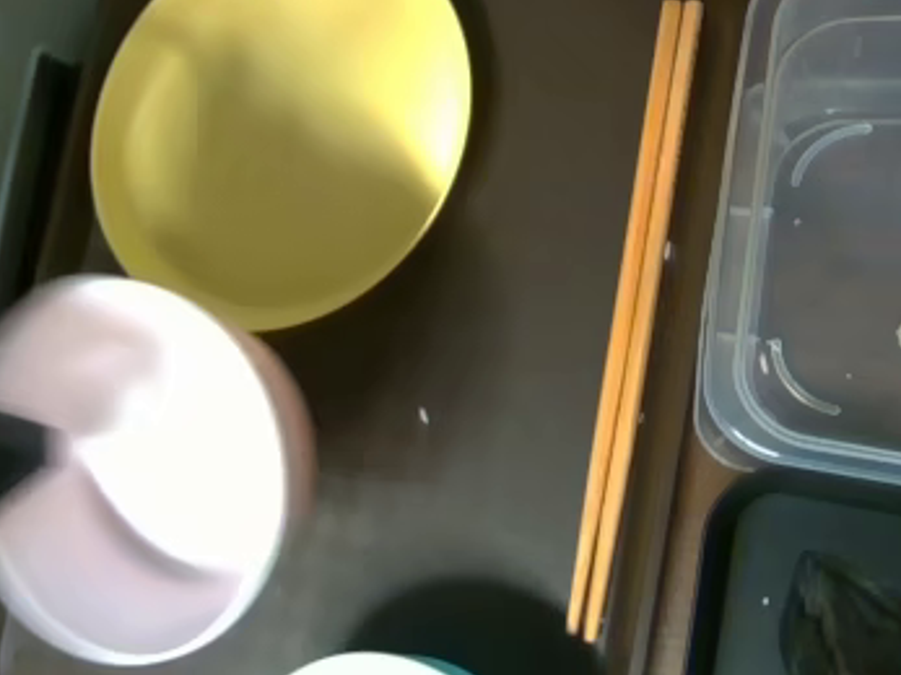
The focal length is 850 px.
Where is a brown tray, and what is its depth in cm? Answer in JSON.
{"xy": [424, 567], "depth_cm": 32.9}
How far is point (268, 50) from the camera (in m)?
0.39
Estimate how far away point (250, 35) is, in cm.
39.4
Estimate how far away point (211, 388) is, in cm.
28.0
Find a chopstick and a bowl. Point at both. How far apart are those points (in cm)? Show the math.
Chopstick: at (684, 16), depth ≈ 31.9 cm
Bowl: at (123, 549), depth ≈ 29.1 cm
Gap in the image plane ≈ 28.2 cm
Depth gap = 31.9 - 29.1 = 2.8 cm
Straight-line distance = sqrt(gap in the image plane^2 + depth gap^2) = sqrt(28.2^2 + 2.8^2) = 28.3 cm
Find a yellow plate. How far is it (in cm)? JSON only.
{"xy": [286, 105], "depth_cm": 38.4}
